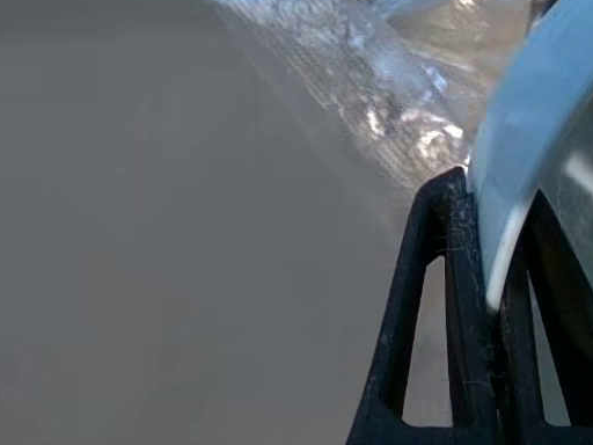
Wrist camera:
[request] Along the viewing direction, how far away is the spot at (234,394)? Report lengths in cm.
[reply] 27 cm
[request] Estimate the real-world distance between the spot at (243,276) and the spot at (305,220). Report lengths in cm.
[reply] 5 cm
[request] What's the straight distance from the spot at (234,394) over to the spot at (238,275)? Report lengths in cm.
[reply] 5 cm
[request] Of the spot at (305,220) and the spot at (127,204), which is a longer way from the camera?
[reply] The spot at (305,220)
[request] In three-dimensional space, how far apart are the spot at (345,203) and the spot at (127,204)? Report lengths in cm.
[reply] 13 cm
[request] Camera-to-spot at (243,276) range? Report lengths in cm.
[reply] 30 cm
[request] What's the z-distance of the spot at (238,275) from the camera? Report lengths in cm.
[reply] 30 cm
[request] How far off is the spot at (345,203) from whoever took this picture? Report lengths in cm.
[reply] 37 cm
